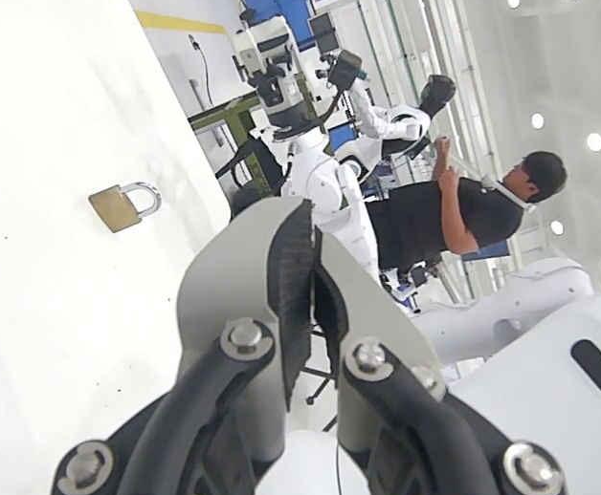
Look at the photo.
**Question:** camera to point (189, 53) distance pls
(Unit: cm)
**Answer:** 332.4 centimeters

**Question:** camera to point (541, 345) distance pls
(Unit: cm)
**Answer:** 46.3 centimeters

**Question:** camera to point (23, 216) distance pls
(Unit: cm)
**Answer:** 35.9 centimeters

**Question:** camera to point (21, 225) distance pls
(Unit: cm)
**Answer:** 35.3 centimeters

**Question:** camera to point (221, 48) distance pls
(Unit: cm)
**Answer:** 426.9 centimeters

**Question:** camera to point (278, 40) distance pls
(Unit: cm)
**Answer:** 60.2 centimeters

**Question:** Tell me the distance between the camera and point (529, 28). (Unit: cm)
**Answer:** 477.0 centimeters

